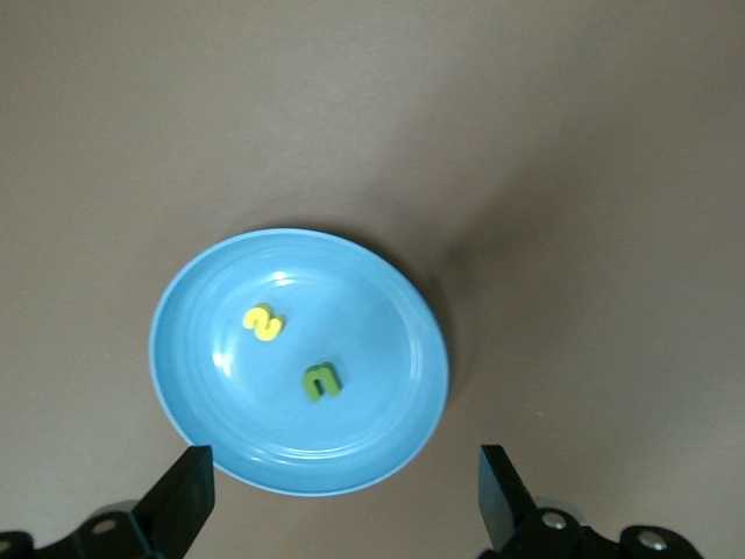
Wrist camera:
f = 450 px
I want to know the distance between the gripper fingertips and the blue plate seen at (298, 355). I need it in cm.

Close to 15.7 cm.

